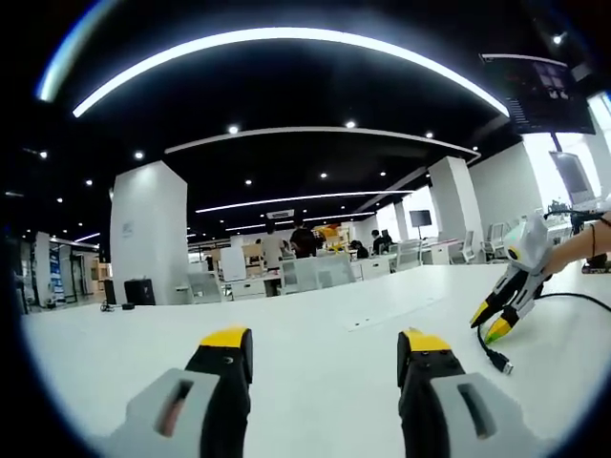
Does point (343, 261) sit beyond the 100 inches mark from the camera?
No.
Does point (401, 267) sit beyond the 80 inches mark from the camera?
Yes.
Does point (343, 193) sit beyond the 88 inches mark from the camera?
Yes.
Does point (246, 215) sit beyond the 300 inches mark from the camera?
No.
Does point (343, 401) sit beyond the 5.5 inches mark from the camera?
Yes.
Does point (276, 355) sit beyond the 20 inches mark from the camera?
No.
